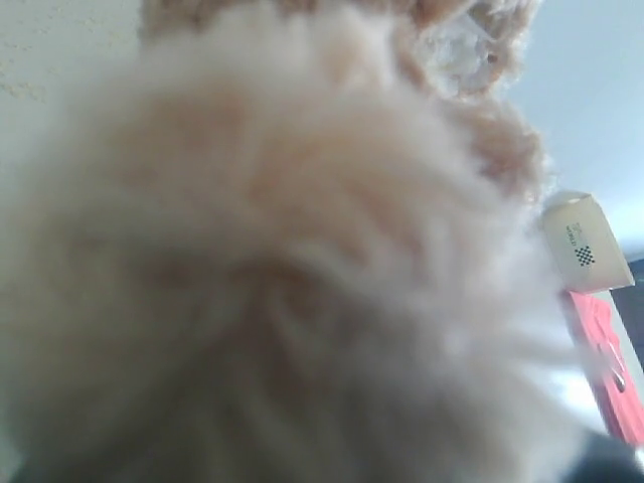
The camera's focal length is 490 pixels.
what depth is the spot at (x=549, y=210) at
133.0 cm
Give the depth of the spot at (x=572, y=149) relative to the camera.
98.6 cm
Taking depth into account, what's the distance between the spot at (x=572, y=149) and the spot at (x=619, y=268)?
39.9 cm
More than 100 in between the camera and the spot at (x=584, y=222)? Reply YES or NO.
NO
